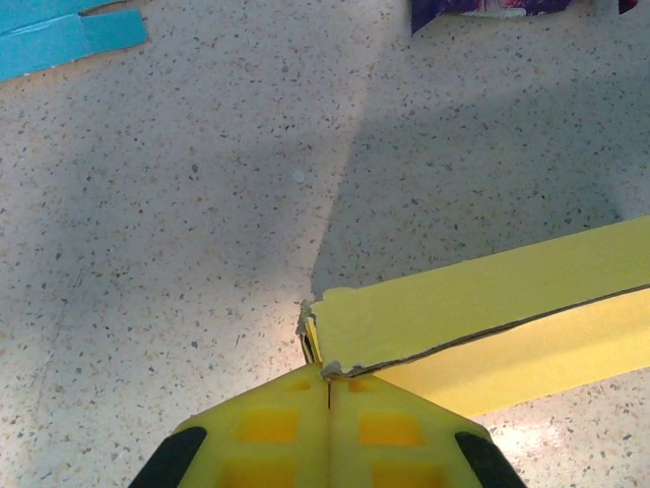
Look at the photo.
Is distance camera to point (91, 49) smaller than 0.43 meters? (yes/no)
yes
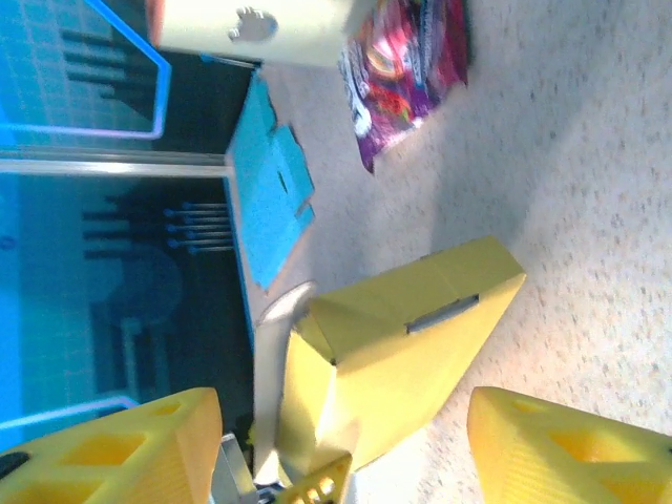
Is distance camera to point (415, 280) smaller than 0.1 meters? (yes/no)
no
